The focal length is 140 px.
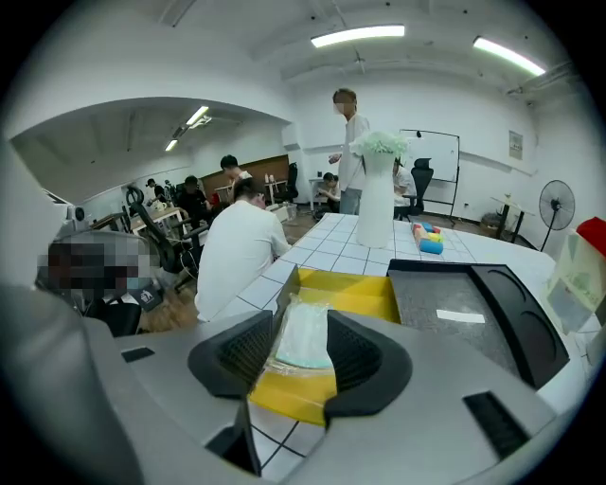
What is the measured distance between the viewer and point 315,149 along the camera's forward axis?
10.284ft

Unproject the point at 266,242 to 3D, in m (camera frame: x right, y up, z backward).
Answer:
(-0.162, -0.018, -0.656)

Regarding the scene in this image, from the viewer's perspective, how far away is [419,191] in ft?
5.30

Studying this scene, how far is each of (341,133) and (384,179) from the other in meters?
3.30

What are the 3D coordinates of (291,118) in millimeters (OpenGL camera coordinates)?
(-233, 2794, -2732)

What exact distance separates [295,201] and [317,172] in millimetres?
957

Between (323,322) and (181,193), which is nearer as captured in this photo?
(323,322)

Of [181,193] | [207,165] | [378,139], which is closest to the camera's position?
[378,139]

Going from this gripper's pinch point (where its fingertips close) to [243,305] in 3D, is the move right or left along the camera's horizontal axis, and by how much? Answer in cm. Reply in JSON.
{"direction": "left", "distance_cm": 9.7}

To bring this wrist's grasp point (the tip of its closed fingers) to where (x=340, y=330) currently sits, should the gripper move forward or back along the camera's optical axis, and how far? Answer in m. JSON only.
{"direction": "back", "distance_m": 0.021}

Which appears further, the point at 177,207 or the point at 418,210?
the point at 177,207

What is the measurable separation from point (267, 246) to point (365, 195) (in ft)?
1.58

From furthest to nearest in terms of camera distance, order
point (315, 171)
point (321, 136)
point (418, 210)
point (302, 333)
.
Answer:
point (315, 171) > point (321, 136) > point (418, 210) > point (302, 333)

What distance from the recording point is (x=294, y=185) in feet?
11.32

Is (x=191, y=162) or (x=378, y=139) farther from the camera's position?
(x=191, y=162)

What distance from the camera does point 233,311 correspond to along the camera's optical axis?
0.22 metres

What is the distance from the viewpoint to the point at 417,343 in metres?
0.05

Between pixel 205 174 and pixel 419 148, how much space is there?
646.2cm

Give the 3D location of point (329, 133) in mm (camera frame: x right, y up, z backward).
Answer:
(631, 2408, -2772)

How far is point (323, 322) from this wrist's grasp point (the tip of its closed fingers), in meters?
0.11

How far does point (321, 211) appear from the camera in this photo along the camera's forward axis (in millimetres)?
2839

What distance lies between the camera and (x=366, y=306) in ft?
0.68

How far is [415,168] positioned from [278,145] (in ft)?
10.41

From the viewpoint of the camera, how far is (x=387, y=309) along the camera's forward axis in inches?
7.70

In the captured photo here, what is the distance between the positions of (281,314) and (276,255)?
0.56m

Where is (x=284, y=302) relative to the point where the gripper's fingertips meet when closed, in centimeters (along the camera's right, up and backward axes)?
(-1.7, -3.8, -8.7)

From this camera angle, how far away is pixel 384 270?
28.2cm
